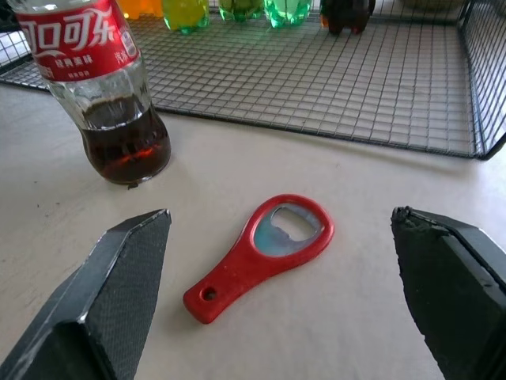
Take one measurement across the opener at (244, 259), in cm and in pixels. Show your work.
Actual span ≈ 9.2 cm
Edge pixels: (183, 300), (322, 208)
Span in pixels = √((322 − 183)² + (300 − 208)²) = 167 px
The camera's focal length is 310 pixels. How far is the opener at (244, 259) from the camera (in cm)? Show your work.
Distance = focal length × actual span ÷ span in pixels = 310 × 9.2 ÷ 167 = 17.1 cm
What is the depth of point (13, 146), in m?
0.265
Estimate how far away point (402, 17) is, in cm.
37.5
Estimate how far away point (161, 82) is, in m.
0.321
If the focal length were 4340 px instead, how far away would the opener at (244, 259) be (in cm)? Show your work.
Distance = focal length × actual span ÷ span in pixels = 4340 × 9.2 ÷ 167 = 239.1 cm
